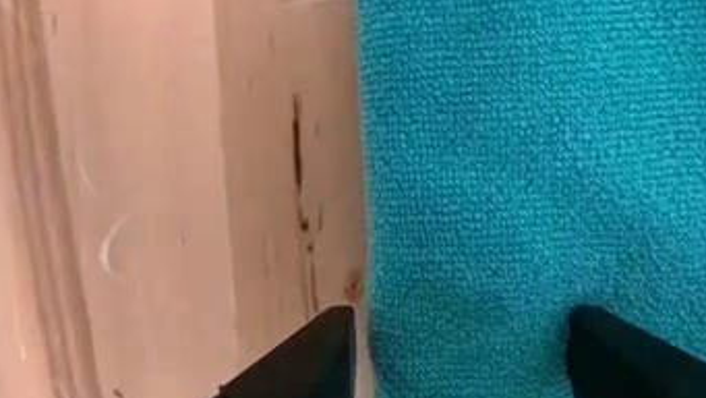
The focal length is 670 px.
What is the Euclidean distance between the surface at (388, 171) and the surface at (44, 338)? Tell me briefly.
Close to 7.1 centimetres.
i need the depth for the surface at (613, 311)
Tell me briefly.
10.6 centimetres or so.
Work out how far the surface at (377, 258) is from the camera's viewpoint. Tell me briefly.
Around 10.9 centimetres.
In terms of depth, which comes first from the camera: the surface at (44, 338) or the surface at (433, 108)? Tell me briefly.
The surface at (433, 108), by the look of it.
